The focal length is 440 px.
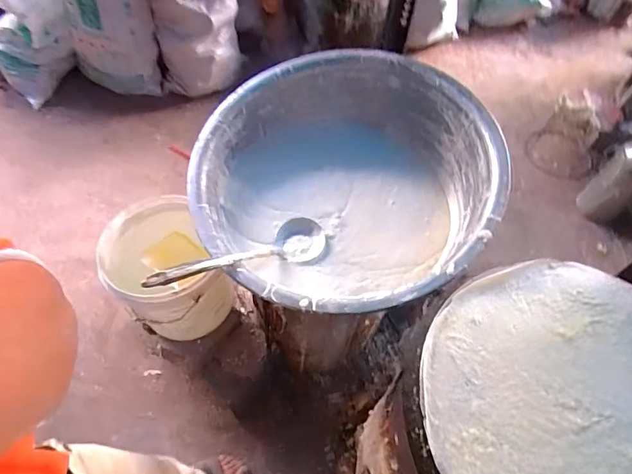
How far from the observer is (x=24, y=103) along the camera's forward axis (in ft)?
6.175

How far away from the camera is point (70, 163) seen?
1.739 m

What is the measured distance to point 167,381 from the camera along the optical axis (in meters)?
1.270

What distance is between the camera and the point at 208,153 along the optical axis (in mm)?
835

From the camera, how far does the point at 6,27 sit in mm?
1750

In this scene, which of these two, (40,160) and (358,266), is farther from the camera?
(40,160)

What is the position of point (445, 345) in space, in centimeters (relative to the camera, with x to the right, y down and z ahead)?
(14.5, 12.1, 49.6)

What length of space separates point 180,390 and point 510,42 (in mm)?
2052

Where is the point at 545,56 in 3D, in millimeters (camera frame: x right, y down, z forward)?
(1071, -840, 2066)

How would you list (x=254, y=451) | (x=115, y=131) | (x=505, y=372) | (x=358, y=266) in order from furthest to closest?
1. (x=115, y=131)
2. (x=254, y=451)
3. (x=358, y=266)
4. (x=505, y=372)

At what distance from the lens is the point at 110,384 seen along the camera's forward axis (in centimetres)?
125.1

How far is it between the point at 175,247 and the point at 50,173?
42.15 inches

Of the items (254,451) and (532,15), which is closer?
(254,451)

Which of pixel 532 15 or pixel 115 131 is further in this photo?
pixel 532 15

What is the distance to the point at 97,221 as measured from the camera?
1.589m

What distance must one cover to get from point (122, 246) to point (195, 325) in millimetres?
242

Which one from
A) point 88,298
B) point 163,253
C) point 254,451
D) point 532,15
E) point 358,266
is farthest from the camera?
point 532,15

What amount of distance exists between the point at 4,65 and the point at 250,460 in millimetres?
1872

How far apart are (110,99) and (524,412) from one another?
6.437 ft

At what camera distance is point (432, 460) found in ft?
1.429

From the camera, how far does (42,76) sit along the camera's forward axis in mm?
1849

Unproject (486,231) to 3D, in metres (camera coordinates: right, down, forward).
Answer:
(0.263, -0.008, 0.684)

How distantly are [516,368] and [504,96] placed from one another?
1.624 meters
